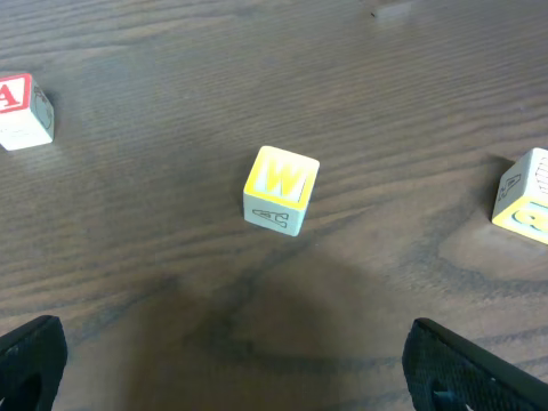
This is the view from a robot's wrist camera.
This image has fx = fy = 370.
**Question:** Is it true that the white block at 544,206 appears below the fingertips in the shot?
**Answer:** No.

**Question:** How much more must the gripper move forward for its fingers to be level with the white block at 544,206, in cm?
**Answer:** Estimated 7.9 cm.

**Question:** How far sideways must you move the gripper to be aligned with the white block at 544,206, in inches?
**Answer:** About 5.6 in to the right, I think.

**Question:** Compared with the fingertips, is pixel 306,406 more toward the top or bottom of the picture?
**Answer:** Pixel 306,406 is closer to the bottom edge than the fingertips.

